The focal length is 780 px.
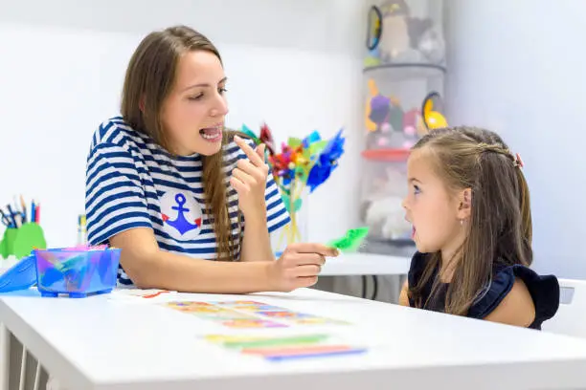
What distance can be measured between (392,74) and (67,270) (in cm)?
173

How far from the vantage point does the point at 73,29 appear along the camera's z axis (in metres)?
2.37

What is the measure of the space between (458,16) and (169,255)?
1756 millimetres

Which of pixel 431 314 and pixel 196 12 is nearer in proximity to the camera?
pixel 431 314

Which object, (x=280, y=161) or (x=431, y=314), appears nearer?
(x=431, y=314)

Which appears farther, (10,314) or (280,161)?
(280,161)

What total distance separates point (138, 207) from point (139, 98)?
258 millimetres

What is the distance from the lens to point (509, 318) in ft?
3.79

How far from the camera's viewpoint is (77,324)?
751 mm

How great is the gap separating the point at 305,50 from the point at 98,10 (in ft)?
2.32

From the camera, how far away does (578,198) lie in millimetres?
2168

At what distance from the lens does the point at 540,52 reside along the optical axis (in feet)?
7.59

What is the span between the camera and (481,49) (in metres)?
2.55

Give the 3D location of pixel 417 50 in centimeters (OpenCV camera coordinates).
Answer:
(41, -47, 254)

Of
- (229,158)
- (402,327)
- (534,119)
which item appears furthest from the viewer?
(534,119)

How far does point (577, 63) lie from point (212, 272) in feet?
4.75

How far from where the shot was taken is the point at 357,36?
9.00ft

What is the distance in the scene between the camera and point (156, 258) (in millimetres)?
1229

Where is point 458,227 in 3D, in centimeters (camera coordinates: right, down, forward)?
(28, 5, 131)

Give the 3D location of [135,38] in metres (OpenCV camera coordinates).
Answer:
(-0.50, -0.49, 2.45)

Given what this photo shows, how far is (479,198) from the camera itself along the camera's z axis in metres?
1.26

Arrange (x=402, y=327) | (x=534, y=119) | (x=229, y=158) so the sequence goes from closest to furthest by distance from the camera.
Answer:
(x=402, y=327), (x=229, y=158), (x=534, y=119)

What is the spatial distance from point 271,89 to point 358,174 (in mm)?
430
